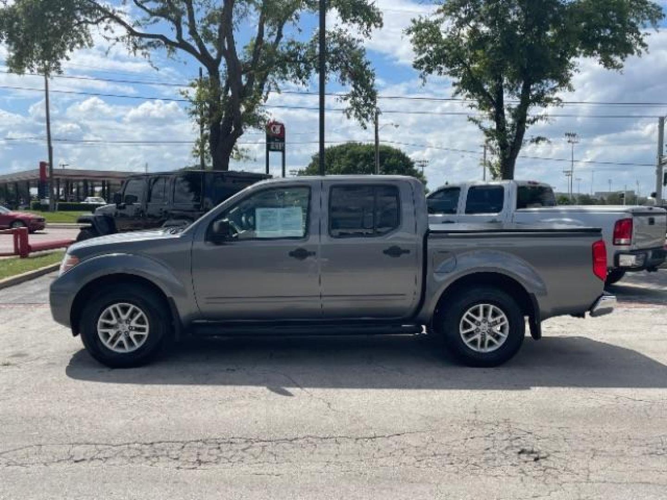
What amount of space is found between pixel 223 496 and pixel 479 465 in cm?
158

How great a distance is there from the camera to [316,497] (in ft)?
11.3

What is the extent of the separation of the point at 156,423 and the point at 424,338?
3.59 meters

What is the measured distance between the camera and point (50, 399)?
16.5ft

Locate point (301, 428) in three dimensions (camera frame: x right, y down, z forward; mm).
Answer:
(-232, 1288, 4414)

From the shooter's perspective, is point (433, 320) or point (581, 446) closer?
point (581, 446)

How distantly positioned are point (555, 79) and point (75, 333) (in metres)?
15.6

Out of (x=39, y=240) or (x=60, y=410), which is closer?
(x=60, y=410)

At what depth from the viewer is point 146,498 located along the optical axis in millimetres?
3432

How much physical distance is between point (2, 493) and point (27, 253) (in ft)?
39.7

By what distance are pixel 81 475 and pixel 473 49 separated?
16.7 m

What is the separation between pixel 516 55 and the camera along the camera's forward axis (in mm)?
16422

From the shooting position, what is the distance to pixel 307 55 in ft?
62.7

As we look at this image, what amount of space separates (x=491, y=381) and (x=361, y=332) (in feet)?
4.16

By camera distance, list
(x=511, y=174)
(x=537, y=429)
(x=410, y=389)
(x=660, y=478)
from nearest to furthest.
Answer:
(x=660, y=478)
(x=537, y=429)
(x=410, y=389)
(x=511, y=174)

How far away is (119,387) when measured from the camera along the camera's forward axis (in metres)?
5.34

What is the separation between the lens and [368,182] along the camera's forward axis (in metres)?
6.07

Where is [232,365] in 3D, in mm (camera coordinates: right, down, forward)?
(-993, 1139, 6020)

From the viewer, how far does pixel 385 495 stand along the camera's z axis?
3.47 m

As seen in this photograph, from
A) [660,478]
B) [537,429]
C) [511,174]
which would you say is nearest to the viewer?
[660,478]

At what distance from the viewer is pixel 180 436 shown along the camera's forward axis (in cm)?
430

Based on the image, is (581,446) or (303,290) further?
(303,290)

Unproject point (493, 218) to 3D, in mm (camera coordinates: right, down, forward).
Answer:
(2863, -558, 10945)
